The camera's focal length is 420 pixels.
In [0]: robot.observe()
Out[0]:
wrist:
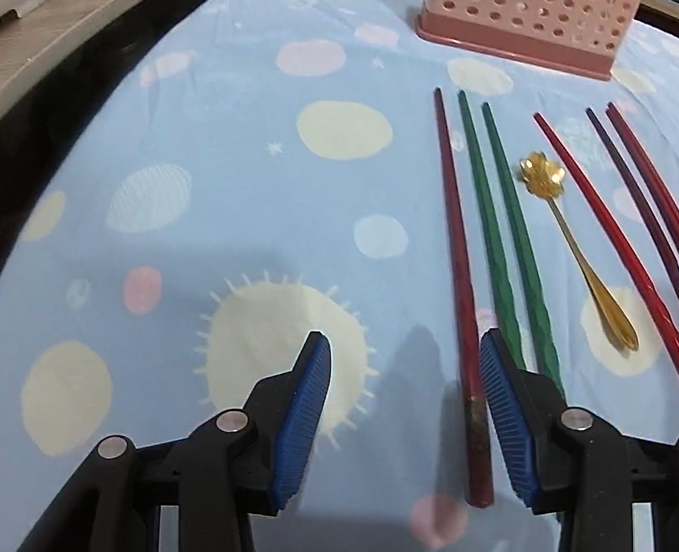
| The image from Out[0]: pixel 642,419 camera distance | 133 millimeters |
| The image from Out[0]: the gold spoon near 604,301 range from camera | 163 millimeters |
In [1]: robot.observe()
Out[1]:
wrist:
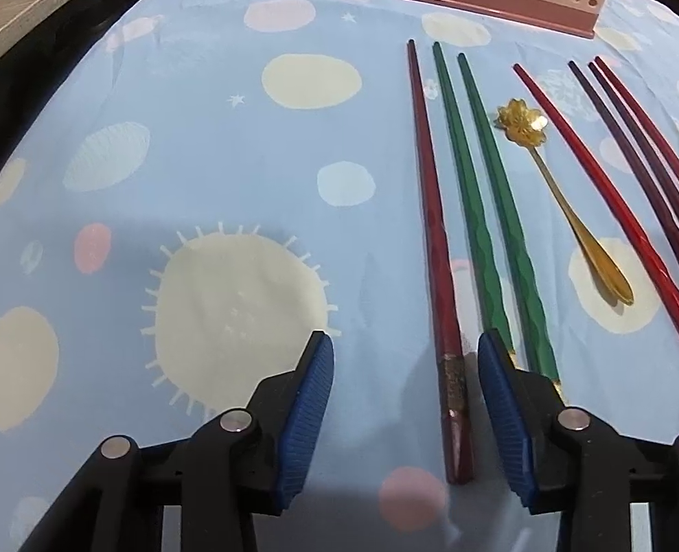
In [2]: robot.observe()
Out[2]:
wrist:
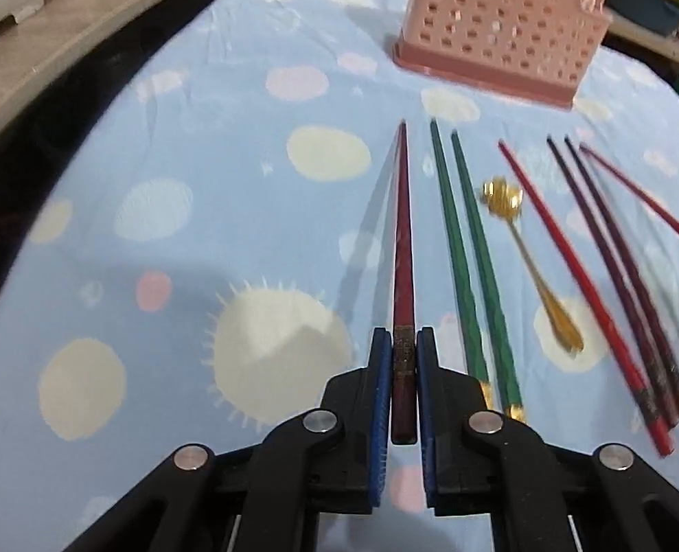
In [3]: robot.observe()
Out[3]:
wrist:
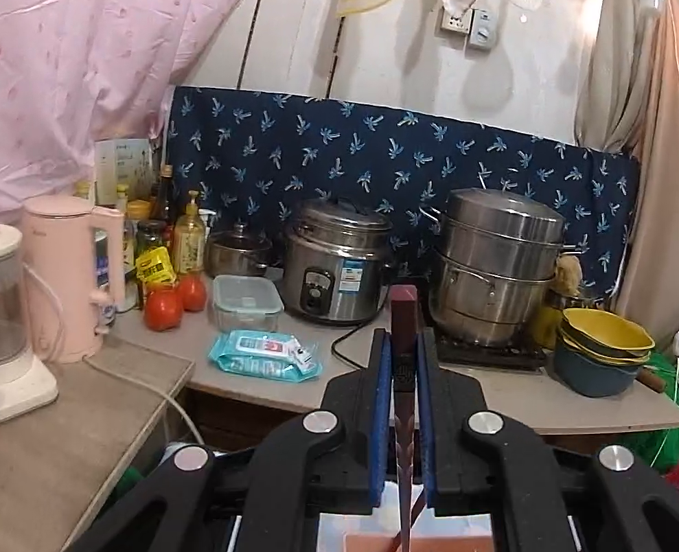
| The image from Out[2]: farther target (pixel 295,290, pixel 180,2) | pixel 180,2 |
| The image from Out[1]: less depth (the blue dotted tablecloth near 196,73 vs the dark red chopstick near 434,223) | the dark red chopstick |
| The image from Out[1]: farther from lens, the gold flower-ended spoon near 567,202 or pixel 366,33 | pixel 366,33 |
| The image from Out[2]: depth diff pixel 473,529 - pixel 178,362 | -31 millimeters |
